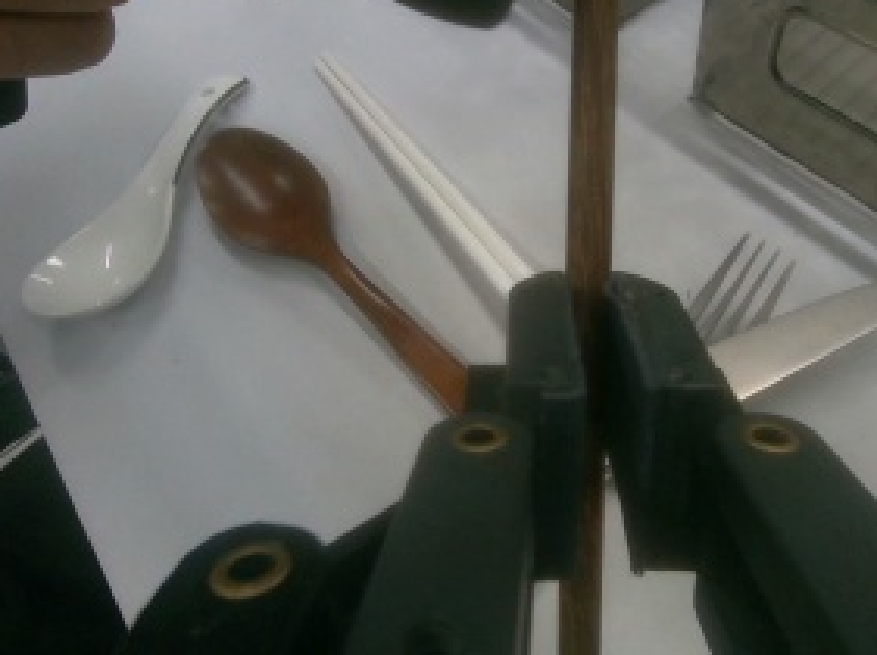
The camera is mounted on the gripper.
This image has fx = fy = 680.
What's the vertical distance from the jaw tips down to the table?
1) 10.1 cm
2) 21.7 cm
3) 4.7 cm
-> 1)
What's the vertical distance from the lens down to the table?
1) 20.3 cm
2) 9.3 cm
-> 1)
